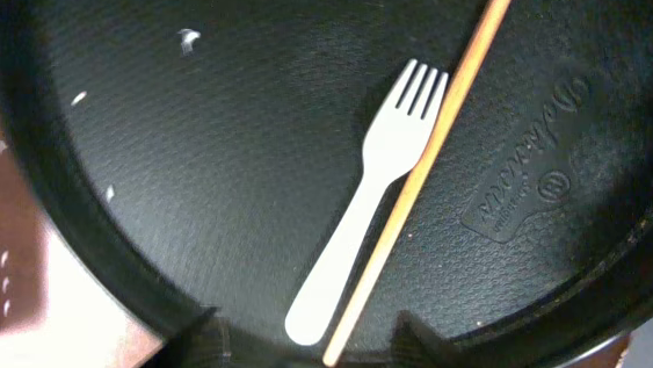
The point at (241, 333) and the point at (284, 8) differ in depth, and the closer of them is the point at (284, 8).
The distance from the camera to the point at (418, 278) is two hundred millimetres.
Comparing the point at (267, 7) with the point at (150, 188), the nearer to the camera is the point at (267, 7).
